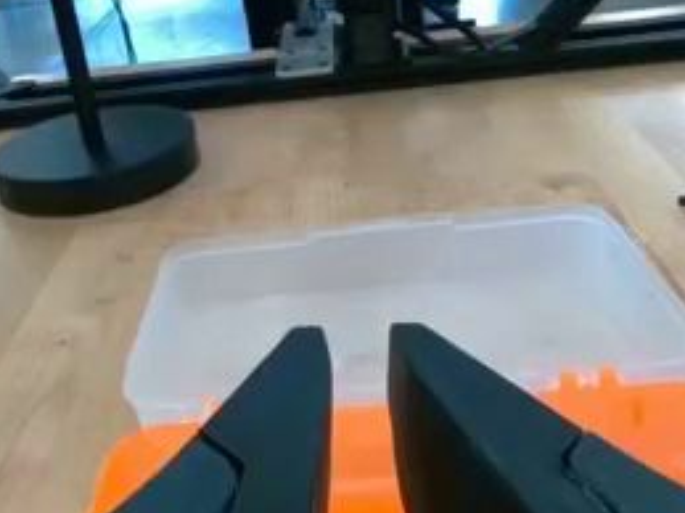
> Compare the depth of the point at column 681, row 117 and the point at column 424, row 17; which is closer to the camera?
The point at column 681, row 117.
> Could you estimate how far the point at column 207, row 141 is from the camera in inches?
26.3 inches.
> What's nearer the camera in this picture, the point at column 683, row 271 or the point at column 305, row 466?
The point at column 305, row 466.
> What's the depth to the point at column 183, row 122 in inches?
24.9 inches.
